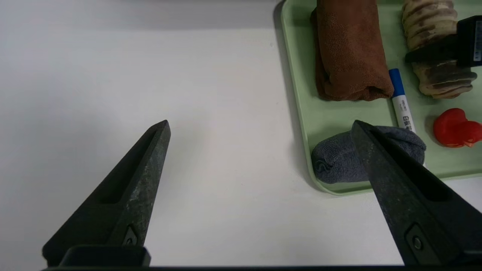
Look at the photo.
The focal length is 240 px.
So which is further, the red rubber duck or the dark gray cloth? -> red rubber duck
